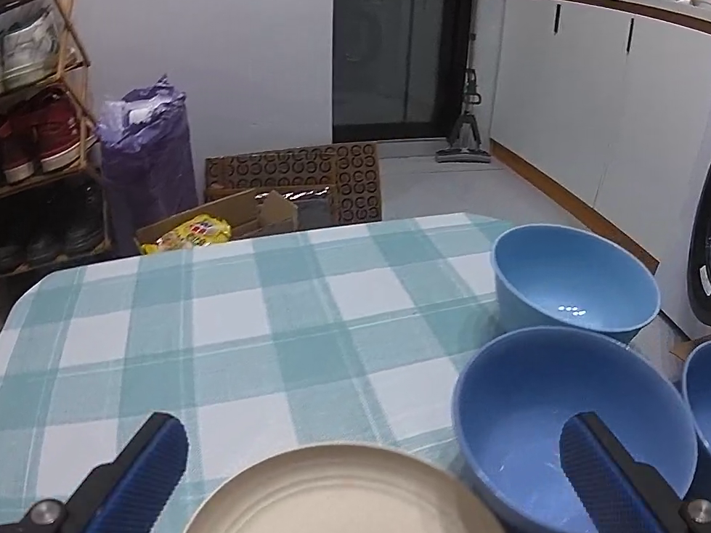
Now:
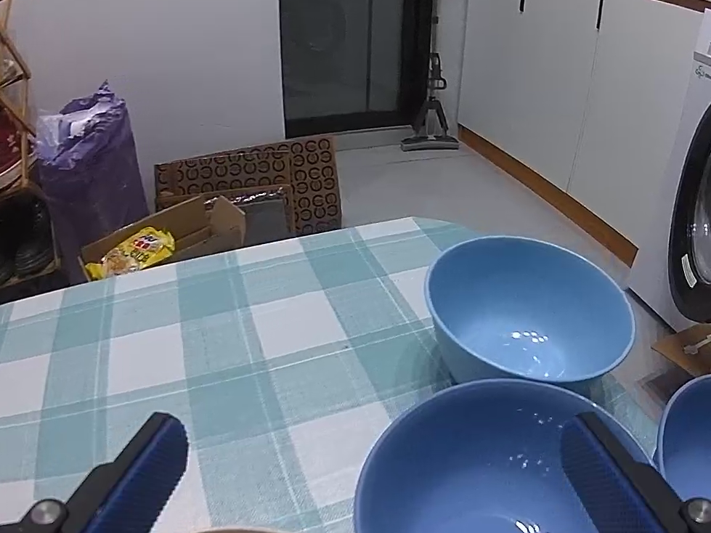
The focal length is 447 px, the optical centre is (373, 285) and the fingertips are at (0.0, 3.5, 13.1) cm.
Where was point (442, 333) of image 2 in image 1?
[509, 295]
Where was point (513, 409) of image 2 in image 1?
[569, 353]
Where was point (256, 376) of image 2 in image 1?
[336, 333]
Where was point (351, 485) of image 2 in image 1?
[428, 421]
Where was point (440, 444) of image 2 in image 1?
[510, 380]
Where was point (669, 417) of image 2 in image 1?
[690, 370]
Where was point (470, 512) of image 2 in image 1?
[531, 444]
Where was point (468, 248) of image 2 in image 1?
[524, 231]
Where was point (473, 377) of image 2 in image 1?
[537, 325]
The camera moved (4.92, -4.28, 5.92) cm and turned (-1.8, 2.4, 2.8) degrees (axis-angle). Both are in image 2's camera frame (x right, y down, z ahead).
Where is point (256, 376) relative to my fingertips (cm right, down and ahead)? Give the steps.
Same point in image 1: (336, 333)
Lens distortion: too large to triangulate
Estimated depth ≈ 37.0 cm
Right of the camera ≈ -10.1 cm
Down from the camera ≈ 7.8 cm
Offset = (right, down, depth) - fingertips = (-10.1, 7.8, 37.0) - (0.0, 3.5, 13.1) = (-10.1, 4.3, 23.9) cm
If I closed now, would that point be between the fingertips? no
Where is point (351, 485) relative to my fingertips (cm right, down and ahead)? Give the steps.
Same point in image 1: (428, 421)
Lens distortion: too large to triangulate
Estimated depth ≈ 29.2 cm
Right of the camera ≈ -1.5 cm
Down from the camera ≈ 14.1 cm
Offset = (right, down, depth) - fingertips = (-1.5, 14.1, 29.2) - (0.0, 3.5, 13.1) = (-1.5, 10.6, 16.1) cm
If I closed now, would that point be between the fingertips? no
